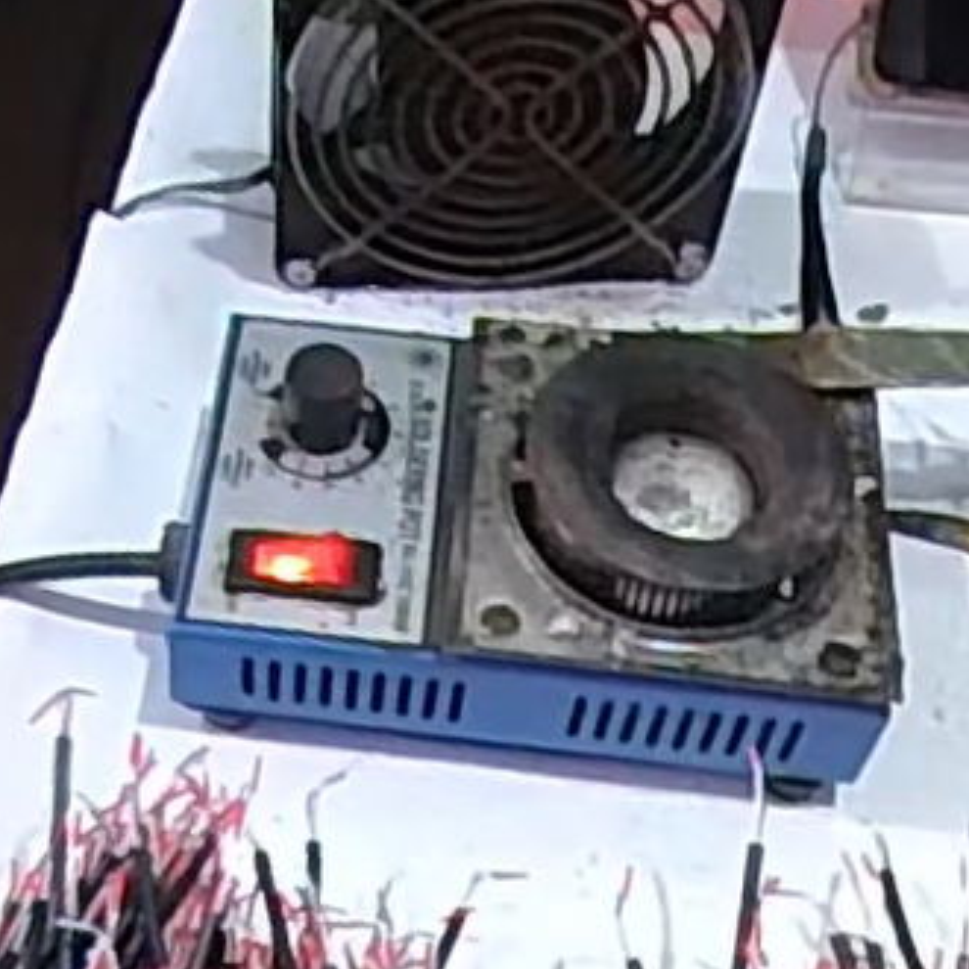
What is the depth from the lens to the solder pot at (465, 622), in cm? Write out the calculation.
Edges: (179, 524), (899, 622)
Physical size parallel to the image plane ≈ 16.3 cm
Size in pixels = sqrt((899 - 179)^2 + (622 - 524)^2) = 727 px
Focal length ≈ 1820 px
Distance = focal length * physical size / size in pixels = 1820 * 16.3 / 727 = 40.8 cm
